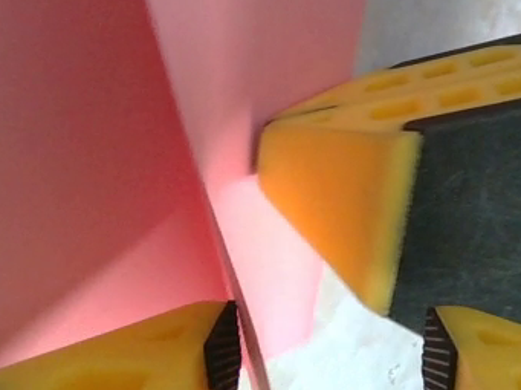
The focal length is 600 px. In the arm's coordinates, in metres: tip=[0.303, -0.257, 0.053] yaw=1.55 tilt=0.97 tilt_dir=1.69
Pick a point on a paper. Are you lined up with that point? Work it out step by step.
Paper: pixel (17, 78)
Where the gripper would land if it went straight down: (166, 253)
Gap right in the picture ≈ -0.023 m
Gap up in the picture ≈ 0.040 m
Picture right, in the arm's axes = (cos(yaw), sin(yaw)) = (cos(1.55), sin(1.55)) = (0.021, 1.000)
Picture up, in the arm's axes = (-sin(yaw), cos(yaw)) = (-1.000, 0.021)
Move = gap right × picture right + gap up × picture up = -0.023 × (0.021, 1.000) + 0.040 × (-1.000, 0.021) = (-0.040, -0.022) m
Goal = tip + move = (0.303, -0.257) + (-0.040, -0.022) = (0.263, -0.279) m
Distance to move = √((-0.040)² + (-0.022)²) = 0.046 m
Lined up (within 0.02 m)? 0.046 ≥ 0.02, so no
